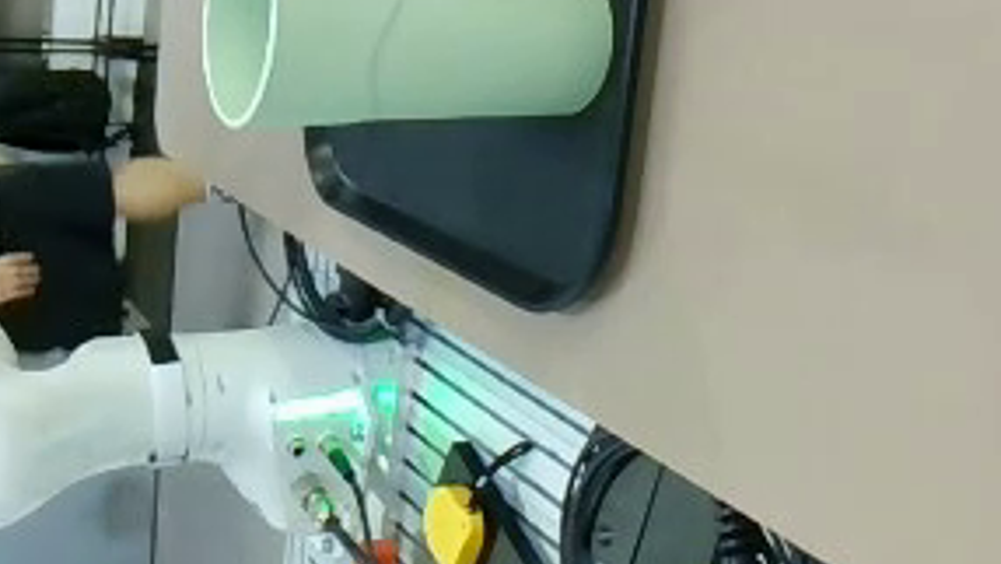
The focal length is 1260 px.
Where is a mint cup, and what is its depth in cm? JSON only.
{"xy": [341, 22], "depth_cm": 46.0}
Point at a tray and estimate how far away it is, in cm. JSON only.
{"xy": [512, 204], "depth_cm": 61.0}
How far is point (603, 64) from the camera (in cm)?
53.6
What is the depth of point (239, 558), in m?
3.854
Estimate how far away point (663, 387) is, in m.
0.515
